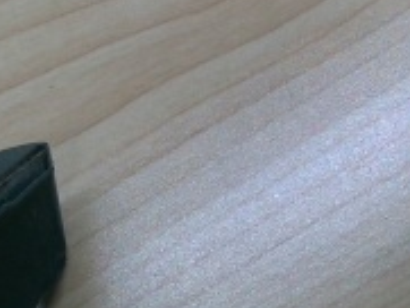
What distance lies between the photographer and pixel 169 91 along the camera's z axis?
11.4cm

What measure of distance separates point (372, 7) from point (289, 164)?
0.047m

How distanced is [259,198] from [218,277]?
1.8cm

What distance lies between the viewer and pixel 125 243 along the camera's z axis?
0.101 meters

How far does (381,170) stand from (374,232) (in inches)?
0.54

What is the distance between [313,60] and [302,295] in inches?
2.12

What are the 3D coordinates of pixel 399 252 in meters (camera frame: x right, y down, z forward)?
(0.039, 0.020, 0.093)

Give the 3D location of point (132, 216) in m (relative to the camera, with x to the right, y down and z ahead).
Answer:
(-0.014, 0.013, 0.103)

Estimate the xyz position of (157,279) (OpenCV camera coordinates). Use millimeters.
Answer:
(-9, 24, 97)

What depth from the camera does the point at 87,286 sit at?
0.321 ft

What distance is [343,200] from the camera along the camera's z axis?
3.90 inches

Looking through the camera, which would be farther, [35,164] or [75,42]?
[75,42]

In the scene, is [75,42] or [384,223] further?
[75,42]

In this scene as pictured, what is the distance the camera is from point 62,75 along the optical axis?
4.65 inches

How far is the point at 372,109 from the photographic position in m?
0.107

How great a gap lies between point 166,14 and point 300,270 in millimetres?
69

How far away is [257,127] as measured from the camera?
0.108 metres

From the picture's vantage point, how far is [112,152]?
0.358 feet

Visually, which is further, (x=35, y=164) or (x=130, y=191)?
(x=130, y=191)

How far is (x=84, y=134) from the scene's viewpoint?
0.365 ft

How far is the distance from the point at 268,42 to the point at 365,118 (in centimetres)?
3.0
